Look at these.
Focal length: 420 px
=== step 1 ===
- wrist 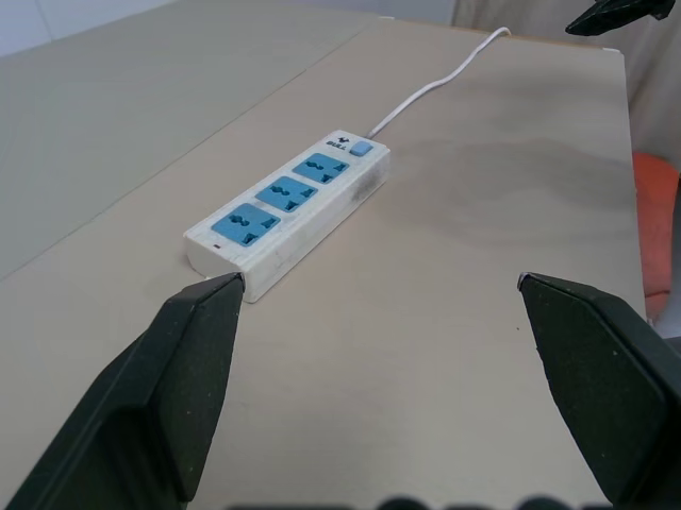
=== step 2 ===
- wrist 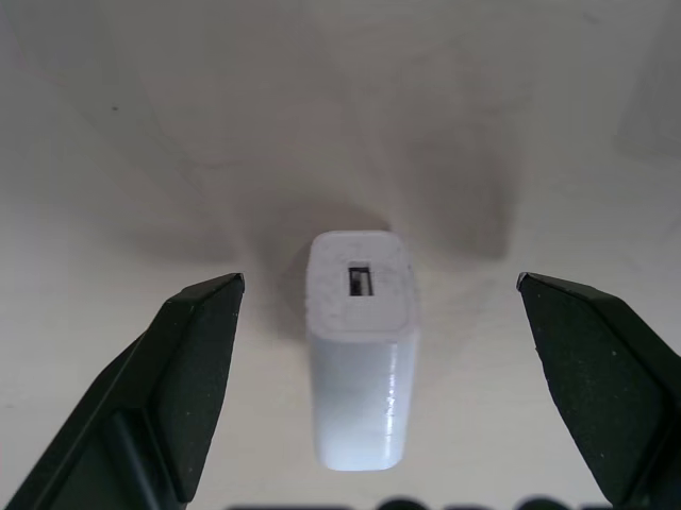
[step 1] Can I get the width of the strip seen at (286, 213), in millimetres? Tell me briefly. Just about 62 millimeters.
